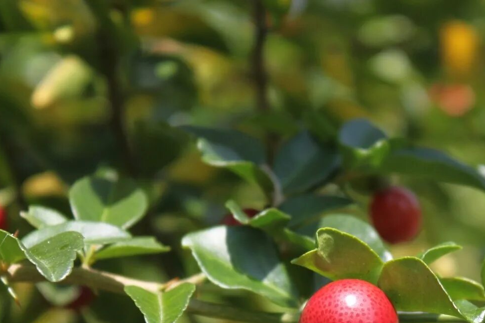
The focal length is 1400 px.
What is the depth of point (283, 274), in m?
0.21
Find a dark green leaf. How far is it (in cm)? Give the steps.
Pixel: (241, 262)
Edge pixels: (187, 234), (292, 291)
Apparent size = √((292 - 187)² + (291 - 234)²) = 119 px
Actual size ≈ 1.8 cm
Distance from the camera = focal length × actual size / apparent size = 1400 × 1.8 / 119 = 21.2 cm
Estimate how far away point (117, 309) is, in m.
0.27
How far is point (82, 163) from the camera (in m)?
0.26
